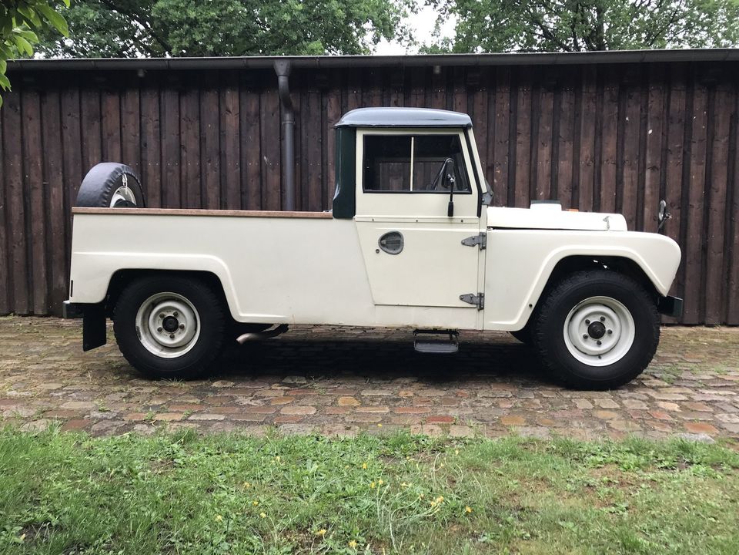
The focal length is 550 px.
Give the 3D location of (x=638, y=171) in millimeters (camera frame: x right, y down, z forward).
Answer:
(3546, -1395, 7234)

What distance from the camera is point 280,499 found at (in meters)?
2.56

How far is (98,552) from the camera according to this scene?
2.15 m

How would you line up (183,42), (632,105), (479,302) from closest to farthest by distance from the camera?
(479,302) < (632,105) < (183,42)

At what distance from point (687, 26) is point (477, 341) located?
20.7m

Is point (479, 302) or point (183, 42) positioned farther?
point (183, 42)

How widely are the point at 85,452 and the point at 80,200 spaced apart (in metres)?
2.55

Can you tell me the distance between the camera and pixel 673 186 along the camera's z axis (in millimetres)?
7199

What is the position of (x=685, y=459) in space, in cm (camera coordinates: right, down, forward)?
(176, 102, 306)

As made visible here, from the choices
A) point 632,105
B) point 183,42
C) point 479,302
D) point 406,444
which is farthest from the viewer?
point 183,42

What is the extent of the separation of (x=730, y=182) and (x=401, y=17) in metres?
19.3

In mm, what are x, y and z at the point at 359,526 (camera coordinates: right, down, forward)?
(-41, 1070, 2359)

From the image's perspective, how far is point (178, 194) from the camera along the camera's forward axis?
7641 millimetres

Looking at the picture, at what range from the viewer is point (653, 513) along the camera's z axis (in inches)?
96.1

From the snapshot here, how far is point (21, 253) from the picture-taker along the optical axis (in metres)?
7.73

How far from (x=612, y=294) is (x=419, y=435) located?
2115mm

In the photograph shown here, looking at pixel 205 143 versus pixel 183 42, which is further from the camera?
pixel 183 42

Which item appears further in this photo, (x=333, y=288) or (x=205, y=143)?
(x=205, y=143)

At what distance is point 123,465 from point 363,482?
1277 millimetres

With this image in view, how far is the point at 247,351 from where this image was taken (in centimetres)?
602

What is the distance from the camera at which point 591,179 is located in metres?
7.29

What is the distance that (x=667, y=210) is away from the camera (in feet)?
23.4

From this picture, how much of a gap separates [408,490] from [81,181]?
7054mm
